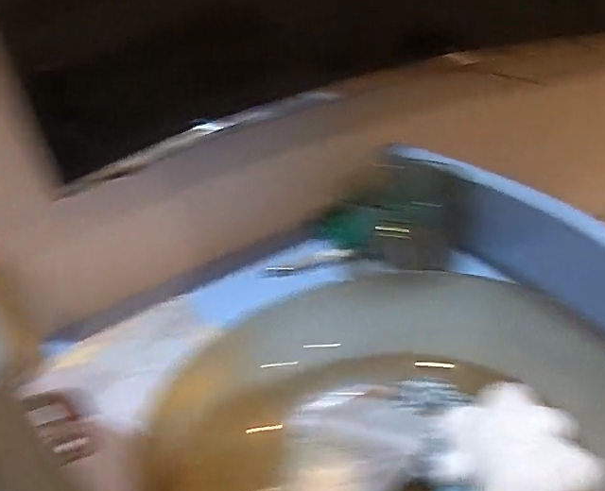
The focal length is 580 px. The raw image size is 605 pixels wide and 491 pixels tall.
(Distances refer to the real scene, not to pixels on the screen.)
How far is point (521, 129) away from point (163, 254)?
526 millimetres

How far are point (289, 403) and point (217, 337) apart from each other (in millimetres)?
66

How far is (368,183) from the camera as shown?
2.354 ft

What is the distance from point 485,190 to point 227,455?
0.330 metres

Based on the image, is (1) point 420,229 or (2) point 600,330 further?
(1) point 420,229

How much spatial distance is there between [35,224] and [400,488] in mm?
452

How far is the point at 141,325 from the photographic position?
0.551 metres

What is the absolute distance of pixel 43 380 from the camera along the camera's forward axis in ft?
1.646

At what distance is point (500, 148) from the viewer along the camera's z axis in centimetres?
78.8

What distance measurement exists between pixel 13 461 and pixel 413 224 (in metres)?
0.379

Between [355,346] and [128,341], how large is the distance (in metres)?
0.231

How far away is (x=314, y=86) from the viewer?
538 millimetres

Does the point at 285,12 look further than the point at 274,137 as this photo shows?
No

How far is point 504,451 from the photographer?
0.292 meters

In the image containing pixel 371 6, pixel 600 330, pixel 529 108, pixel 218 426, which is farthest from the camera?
pixel 529 108

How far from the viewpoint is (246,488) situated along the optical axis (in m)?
0.326

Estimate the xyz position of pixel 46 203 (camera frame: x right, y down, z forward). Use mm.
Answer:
(-257, -54, 561)

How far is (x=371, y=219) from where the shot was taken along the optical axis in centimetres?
51.0

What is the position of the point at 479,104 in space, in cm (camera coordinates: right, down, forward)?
(23.6, -20.0, 74.8)

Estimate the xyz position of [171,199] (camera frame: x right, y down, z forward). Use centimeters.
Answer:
(-13.8, -5.3, 62.1)

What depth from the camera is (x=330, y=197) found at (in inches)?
27.67

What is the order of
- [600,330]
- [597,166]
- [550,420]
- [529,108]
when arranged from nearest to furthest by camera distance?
[550,420] → [600,330] → [529,108] → [597,166]

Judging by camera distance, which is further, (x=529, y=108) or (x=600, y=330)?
(x=529, y=108)
